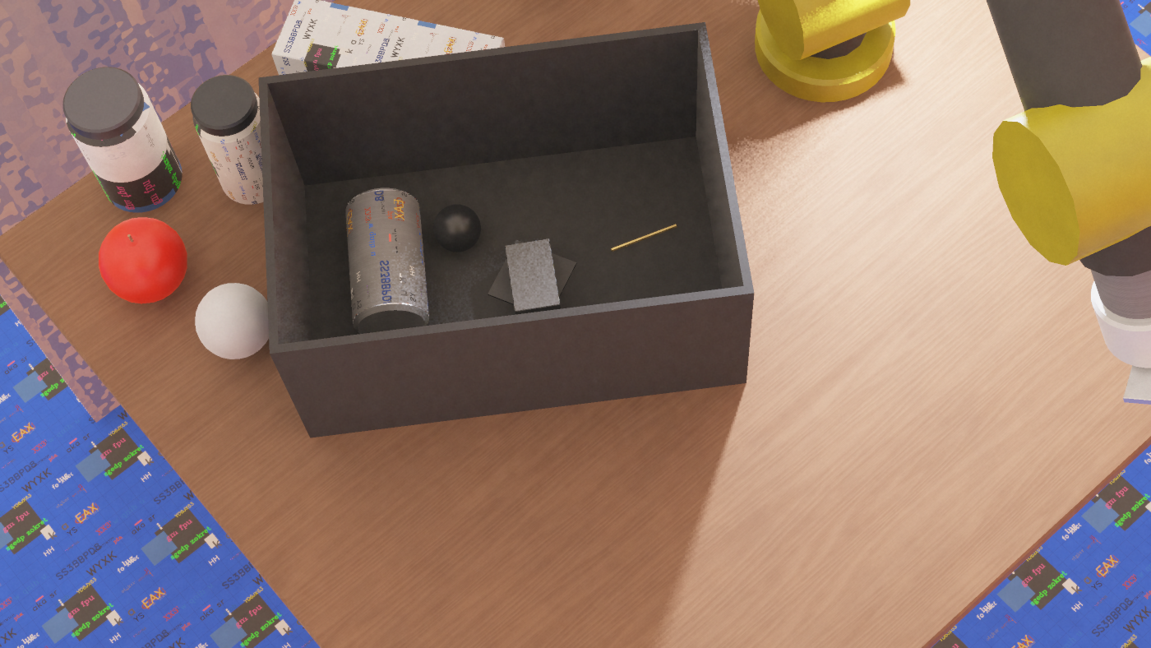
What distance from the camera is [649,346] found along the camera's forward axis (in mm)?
1438

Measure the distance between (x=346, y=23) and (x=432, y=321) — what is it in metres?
0.29

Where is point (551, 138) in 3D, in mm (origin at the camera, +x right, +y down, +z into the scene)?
(-22, -169, 1610)

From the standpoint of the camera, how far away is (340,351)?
4.533 ft

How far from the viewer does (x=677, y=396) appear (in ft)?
5.00

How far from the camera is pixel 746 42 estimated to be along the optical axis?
5.521 feet

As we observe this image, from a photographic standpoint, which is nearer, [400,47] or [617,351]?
[617,351]

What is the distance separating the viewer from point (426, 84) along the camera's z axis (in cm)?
151.1

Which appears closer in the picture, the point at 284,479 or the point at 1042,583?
the point at 284,479

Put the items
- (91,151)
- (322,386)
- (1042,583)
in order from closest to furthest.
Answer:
(322,386) < (91,151) < (1042,583)

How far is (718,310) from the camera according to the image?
1.39m

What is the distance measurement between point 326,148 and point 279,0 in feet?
2.01

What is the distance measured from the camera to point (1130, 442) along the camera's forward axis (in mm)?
1483

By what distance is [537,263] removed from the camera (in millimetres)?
1547

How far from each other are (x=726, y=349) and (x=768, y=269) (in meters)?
0.14

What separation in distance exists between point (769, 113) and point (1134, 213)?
1.981 ft

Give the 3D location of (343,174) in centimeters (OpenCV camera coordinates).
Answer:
(-21.4, -13.7, 162.4)
